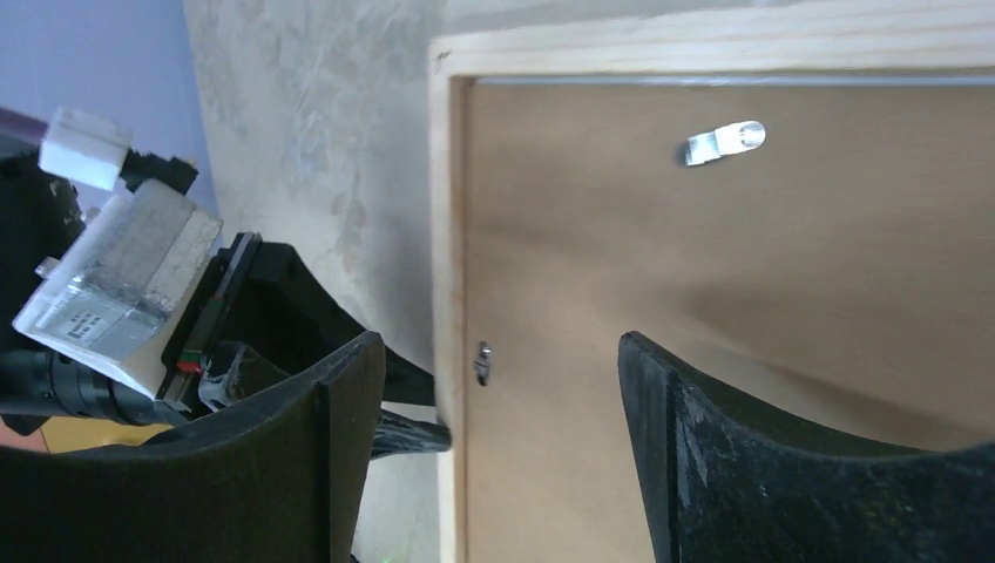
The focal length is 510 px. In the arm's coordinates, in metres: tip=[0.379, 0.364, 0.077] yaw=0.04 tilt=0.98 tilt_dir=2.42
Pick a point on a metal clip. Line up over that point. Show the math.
Metal clip: pixel (481, 364)
Spot straight below the gripper: (613, 303)
Offset right in the picture ≈ -0.070 m
Offset up in the picture ≈ -0.046 m
Picture right, in the arm's axes = (cos(yaw), sin(yaw)) = (cos(0.04), sin(0.04)) = (0.999, 0.040)
Picture up, in the arm's axes = (-sin(yaw), cos(yaw)) = (-0.040, 0.999)
Move = offset right × picture right + offset up × picture up = -0.070 × (0.999, 0.040) + (-0.046) × (-0.040, 0.999) = (-0.068, -0.049) m
New position = tip + move = (0.379, 0.364) + (-0.068, -0.049) = (0.311, 0.315) m
Length of the move = √((-0.068)² + (-0.049)²) = 0.084 m
Lined up already (within 0.02 m)? 0.084 ≥ 0.02, so no
